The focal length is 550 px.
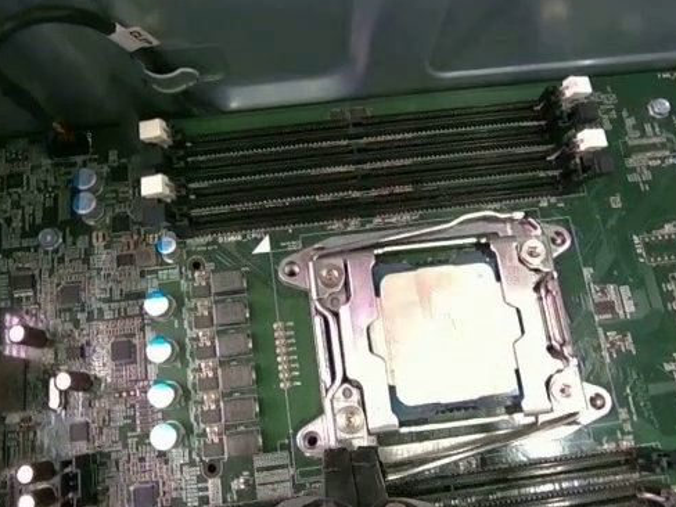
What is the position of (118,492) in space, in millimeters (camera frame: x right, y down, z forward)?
(-69, 75, 167)

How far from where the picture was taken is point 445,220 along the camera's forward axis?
19.6 centimetres

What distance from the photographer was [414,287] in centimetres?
18.3

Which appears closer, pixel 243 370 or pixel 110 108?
pixel 243 370

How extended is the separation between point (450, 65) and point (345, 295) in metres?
0.092

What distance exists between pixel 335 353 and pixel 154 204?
7.7cm

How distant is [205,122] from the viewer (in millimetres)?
202

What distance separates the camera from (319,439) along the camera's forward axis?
17.5 centimetres

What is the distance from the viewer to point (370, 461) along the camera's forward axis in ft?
0.453

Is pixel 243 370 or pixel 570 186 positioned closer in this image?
pixel 243 370

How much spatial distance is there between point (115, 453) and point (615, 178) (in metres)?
0.200

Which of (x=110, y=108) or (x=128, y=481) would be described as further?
(x=110, y=108)

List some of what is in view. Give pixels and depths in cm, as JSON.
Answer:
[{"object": "motherboard", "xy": [222, 334], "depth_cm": 18.0}]

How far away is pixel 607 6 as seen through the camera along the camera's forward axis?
0.591ft

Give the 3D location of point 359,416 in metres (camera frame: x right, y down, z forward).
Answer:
(0.007, 0.051, 0.173)

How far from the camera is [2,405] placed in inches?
6.34

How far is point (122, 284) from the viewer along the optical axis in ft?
0.606

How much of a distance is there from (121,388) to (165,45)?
4.37 inches
